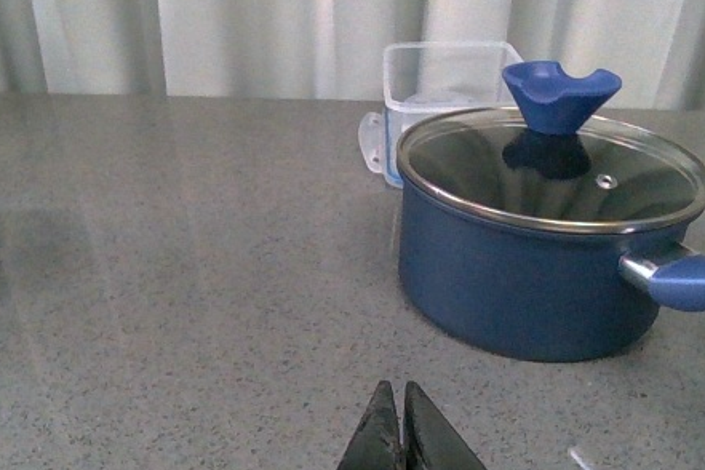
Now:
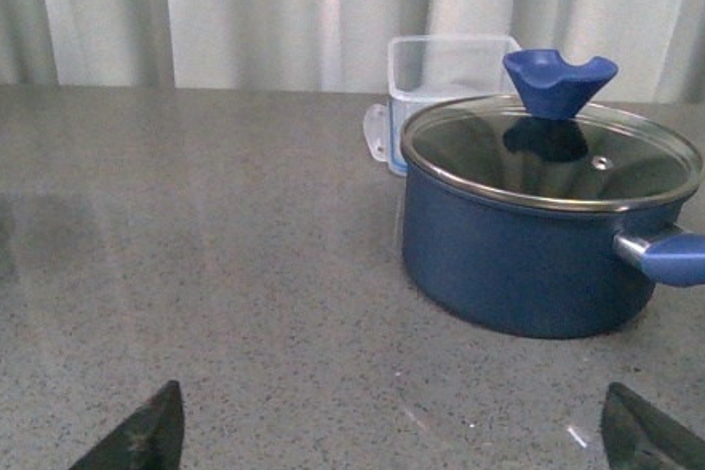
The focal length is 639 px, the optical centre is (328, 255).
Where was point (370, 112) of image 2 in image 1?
[365, 121]
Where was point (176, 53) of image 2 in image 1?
[167, 60]
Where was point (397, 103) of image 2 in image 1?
[393, 113]
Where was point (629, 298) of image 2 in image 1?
[634, 320]
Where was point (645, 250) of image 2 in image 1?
[651, 273]
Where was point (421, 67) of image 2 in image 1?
[417, 75]
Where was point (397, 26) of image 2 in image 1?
[392, 31]
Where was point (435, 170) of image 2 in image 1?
[432, 189]
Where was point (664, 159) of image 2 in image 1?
[669, 174]
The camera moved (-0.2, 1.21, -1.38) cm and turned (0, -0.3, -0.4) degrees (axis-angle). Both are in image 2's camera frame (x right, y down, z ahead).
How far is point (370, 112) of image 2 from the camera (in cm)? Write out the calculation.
In image 1: (365, 121)
Lens distortion: small
Corrected for the turn = (365, 121) rotated by (0, 0.3, 0.4) degrees = (369, 121)
Shift in y = 121 - 112 = 9 px, too small to triangulate
Depth ~ 69.3 cm
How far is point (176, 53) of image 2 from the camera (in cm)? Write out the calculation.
In image 1: (167, 60)
Lens distortion: small
Corrected for the turn = (167, 60) rotated by (0, 0.3, 0.4) degrees = (172, 59)
Shift in y = 59 - 53 = 6 px, too small to triangulate
Depth ~ 77.4 cm
